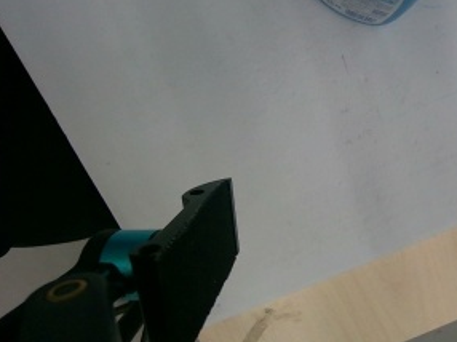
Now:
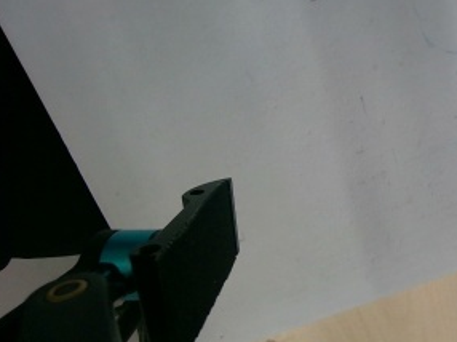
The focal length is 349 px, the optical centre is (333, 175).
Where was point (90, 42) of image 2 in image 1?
[72, 12]
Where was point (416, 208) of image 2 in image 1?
[404, 166]
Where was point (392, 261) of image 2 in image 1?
[383, 221]
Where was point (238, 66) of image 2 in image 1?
[219, 30]
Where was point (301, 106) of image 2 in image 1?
[283, 67]
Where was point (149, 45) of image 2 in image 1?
[131, 13]
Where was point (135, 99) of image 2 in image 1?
[120, 68]
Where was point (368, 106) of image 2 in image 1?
[349, 64]
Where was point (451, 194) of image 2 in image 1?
[438, 150]
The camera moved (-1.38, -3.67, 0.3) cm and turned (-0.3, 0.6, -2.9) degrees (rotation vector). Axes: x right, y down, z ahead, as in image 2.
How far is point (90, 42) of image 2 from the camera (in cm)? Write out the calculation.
Match in image 1: (72, 12)
Lens distortion: small
Without the rotation = (72, 12) rotated by (0.3, -0.6, 2.9) degrees = (74, -5)
Shift in y = -5 - 42 = -47 px
Pixels from centre = -5 - 175 = -180 px
Depth = (focal length * move down - pixels from centre * move ahead) / shift = (349 * (-3.67) - (-180) * 0.3) / (-47) = (-1280.83 - (-54)) / (-47) = -1226.83 / (-47) = 26.1 cm
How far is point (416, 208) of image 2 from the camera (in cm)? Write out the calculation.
Match in image 1: (404, 166)
Lens distortion: small
Without the rotation = (404, 166) rotated by (0.3, -0.6, 2.9) degrees = (401, 168)
Shift in y = 168 - 208 = -40 px
Pixels from centre = 168 - 175 = -7 px
Depth = (focal length * move down - pixels from centre * move ahead) / shift = (349 * (-3.67) - (-7) * 0.3) / (-40) = (-1280.83 - (-2.1)) / (-40) = -1278.73 / (-40) = 32.0 cm
